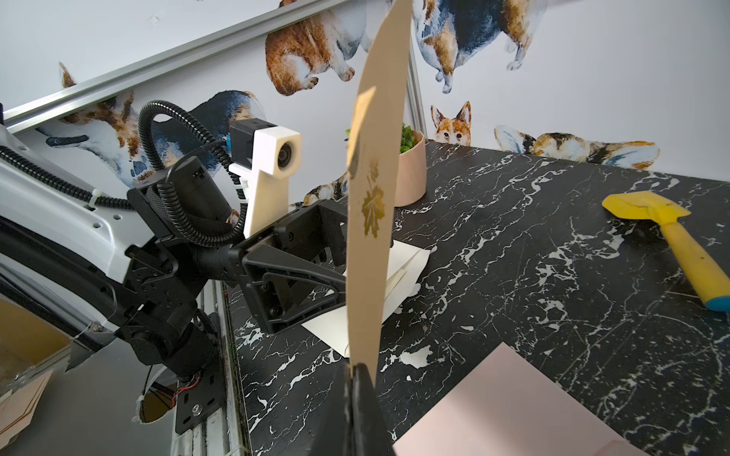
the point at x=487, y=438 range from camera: 238 mm
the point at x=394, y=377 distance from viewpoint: 309 mm
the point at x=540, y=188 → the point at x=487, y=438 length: 407 mm
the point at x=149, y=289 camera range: 264 mm
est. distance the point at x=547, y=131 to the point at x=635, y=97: 136 mm
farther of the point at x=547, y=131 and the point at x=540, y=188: the point at x=547, y=131
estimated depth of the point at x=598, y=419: 222 mm
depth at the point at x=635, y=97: 415 mm
